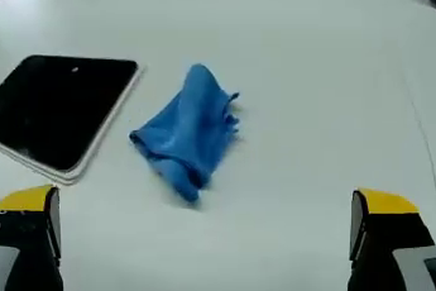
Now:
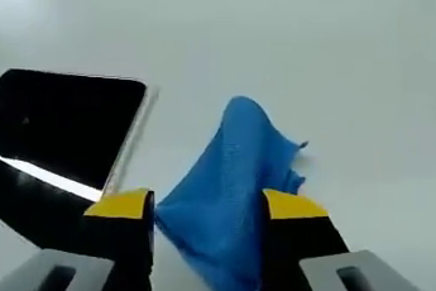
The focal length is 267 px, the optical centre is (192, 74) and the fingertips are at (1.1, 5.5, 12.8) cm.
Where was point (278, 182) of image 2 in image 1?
[214, 115]
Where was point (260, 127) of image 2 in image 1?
[206, 81]
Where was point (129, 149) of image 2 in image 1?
[119, 104]
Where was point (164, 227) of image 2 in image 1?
[138, 140]
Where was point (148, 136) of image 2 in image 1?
[134, 95]
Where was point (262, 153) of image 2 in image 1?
[204, 96]
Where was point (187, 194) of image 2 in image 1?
[156, 123]
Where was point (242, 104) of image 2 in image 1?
[196, 68]
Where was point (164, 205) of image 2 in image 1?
[141, 129]
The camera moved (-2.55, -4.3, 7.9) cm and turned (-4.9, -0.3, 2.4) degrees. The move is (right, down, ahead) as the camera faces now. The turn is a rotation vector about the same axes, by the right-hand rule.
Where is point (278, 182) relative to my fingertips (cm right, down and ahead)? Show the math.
In image 1: (214, 115)
Lens distortion: too large to triangulate
Depth ≈ 13.6 cm
Right of the camera ≈ 4.8 cm
Down from the camera ≈ 6.1 cm
From the fingertips = (right, down, depth) - fingertips = (4.8, 6.1, 13.6) - (1.1, 5.5, 12.8) = (3.7, 0.6, 0.8) cm
Between the fingers? maybe
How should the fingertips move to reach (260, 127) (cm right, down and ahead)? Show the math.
In image 1: (206, 81)
Lens distortion: small
With the camera's turn undone = (206, 81) rotated by (4.9, 0.3, -2.4) degrees = (207, 58)
Shift in y = 58 - 127 = -69 px
Pixels from centre = 58 - 74 = -16 px
Depth = (focal length · move down - pixels from centre · move ahead) / shift = (267 · (-4.3) - (-16) · 7.9) / (-69) = (-1148.1 - (-126.4)) / (-69) = -1021.7 / (-69) = 14.8 cm
Right of the camera = (x - centre x) · depth / focal length = (260 - 192) · 14.8 / 267 = 3.8 cm
Down from the camera = (y - centre y) · depth / focal length = (127 - 74) · 14.8 / 267 = 2.9 cm
From the fingertips = (right, down, depth) - fingertips = (3.8, 2.9, 14.8) - (1.1, 5.5, 12.8) = (2.7, -2.6, 2.0) cm
Between the fingers? no
